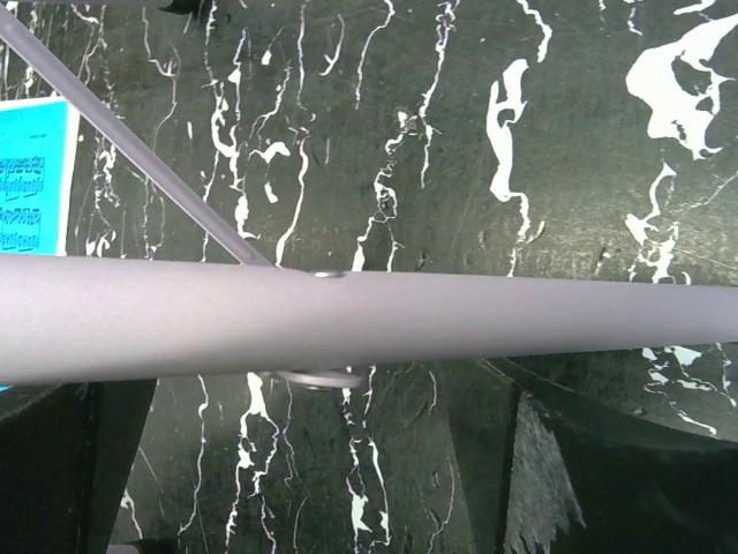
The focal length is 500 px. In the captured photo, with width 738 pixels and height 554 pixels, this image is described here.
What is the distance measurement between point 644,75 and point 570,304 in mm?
115

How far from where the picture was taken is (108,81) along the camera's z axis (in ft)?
0.99

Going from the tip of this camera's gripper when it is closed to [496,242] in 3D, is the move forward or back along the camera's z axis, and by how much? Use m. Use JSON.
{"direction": "forward", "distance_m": 0.046}

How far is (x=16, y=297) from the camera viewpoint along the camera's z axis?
2.40 inches

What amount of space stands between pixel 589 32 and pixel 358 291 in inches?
6.06

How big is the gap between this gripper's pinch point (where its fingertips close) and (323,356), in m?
0.07

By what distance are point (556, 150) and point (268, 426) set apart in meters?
0.17

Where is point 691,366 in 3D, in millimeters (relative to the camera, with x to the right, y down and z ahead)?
(101, 28, 166)

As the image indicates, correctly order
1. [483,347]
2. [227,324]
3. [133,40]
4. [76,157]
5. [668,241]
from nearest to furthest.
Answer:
[227,324], [483,347], [668,241], [133,40], [76,157]

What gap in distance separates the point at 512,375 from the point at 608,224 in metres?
0.10

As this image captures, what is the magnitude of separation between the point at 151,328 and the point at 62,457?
0.04m

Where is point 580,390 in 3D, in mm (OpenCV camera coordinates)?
(73, 40, 180)

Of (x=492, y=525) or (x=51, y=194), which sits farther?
(x=51, y=194)

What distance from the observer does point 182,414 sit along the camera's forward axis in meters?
0.27

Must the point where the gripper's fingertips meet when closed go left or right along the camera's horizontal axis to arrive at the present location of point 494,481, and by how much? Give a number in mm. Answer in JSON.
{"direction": "right", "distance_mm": 48}

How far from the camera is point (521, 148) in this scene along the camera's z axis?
19.0 centimetres

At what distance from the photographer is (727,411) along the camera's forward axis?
162 millimetres

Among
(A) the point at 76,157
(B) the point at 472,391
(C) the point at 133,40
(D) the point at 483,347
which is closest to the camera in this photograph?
(D) the point at 483,347

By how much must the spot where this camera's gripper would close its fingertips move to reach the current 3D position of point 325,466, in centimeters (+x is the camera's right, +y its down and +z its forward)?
(0.2, 6.7, 7.7)

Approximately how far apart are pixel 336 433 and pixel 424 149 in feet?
0.42

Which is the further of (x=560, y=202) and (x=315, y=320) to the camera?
(x=560, y=202)

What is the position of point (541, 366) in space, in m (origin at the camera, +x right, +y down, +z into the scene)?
(0.062, 0.032, 0.187)

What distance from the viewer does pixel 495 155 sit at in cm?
19.4

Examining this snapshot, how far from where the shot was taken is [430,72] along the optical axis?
20.7 cm

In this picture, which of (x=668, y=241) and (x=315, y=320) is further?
(x=668, y=241)

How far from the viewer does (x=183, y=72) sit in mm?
270

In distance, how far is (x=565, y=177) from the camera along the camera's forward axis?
0.602ft
